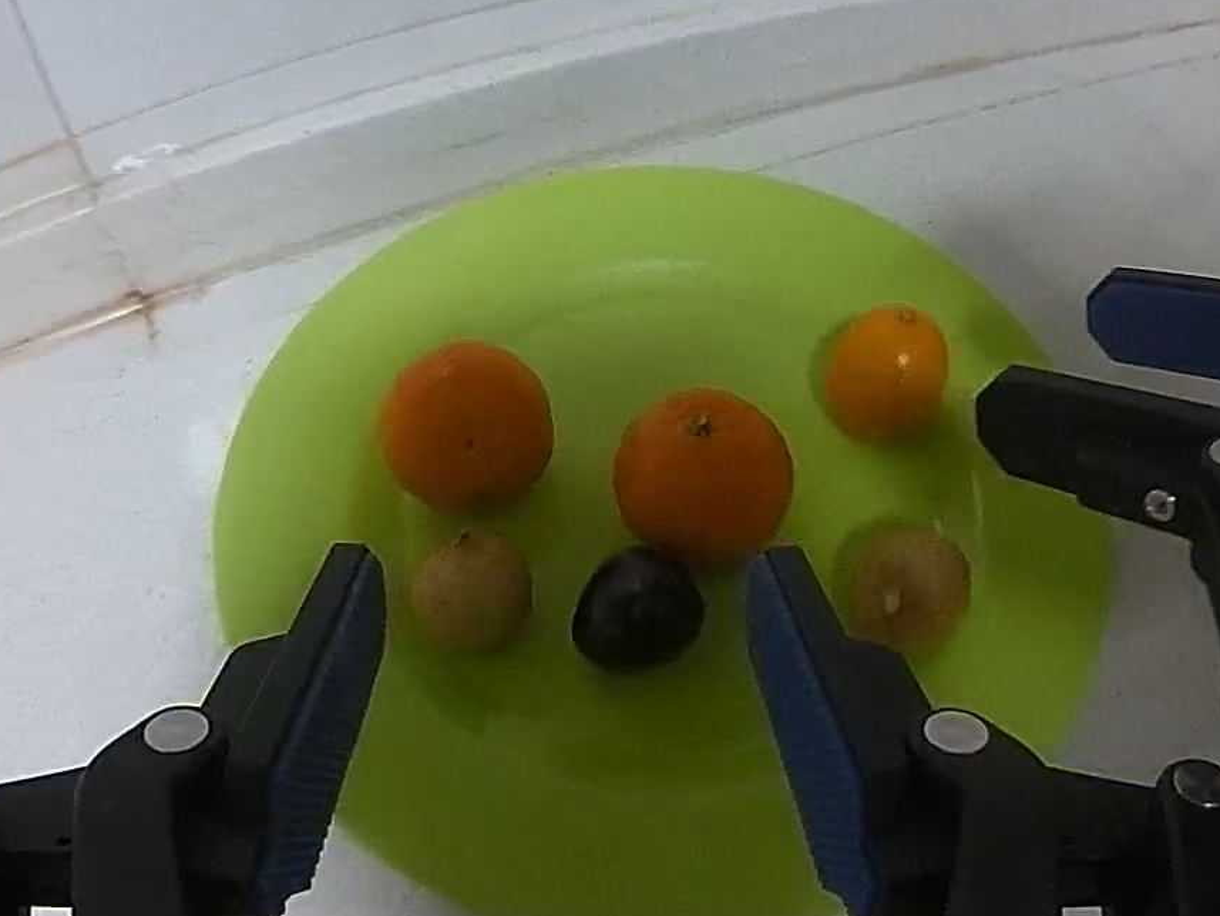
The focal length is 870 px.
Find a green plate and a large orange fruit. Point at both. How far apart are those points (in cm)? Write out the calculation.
Green plate: at (571, 799), depth ≈ 15.7 cm
Large orange fruit: at (705, 479), depth ≈ 18.0 cm
Gap in the image plane ≈ 6.8 cm
Depth gap = 18.0 - 15.7 = 2.3 cm
Straight-line distance = √(gap in the image plane² + depth gap²) = √(6.8² + 2.3²) = 7.2 cm
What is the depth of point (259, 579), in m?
0.185
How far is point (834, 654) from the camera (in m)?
0.091
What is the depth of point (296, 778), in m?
0.078
